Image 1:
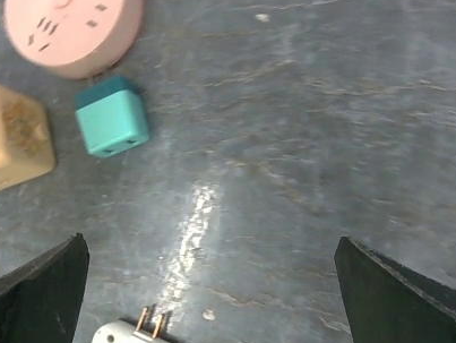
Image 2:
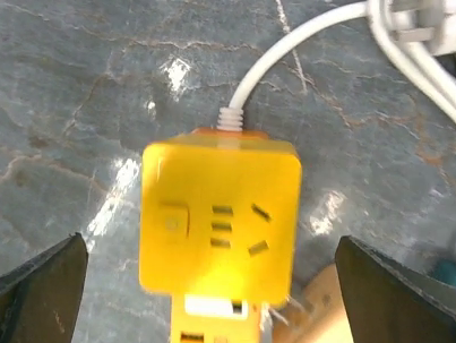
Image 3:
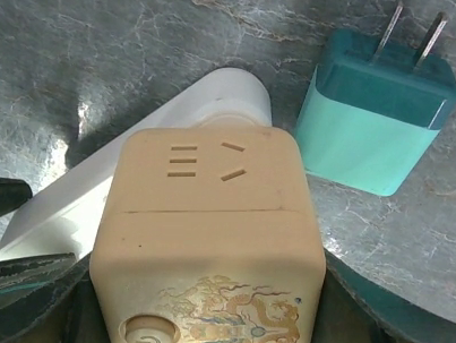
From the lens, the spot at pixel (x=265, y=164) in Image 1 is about twenty-nine centimetres away.
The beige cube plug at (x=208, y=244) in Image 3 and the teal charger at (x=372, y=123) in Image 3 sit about seven centimetres from each other.
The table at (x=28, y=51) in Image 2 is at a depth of twenty-five centimetres.
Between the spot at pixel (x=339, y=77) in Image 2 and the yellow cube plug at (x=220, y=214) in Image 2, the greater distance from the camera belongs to the spot at pixel (x=339, y=77) in Image 2.
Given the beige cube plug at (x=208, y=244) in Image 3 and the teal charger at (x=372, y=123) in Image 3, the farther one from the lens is the teal charger.
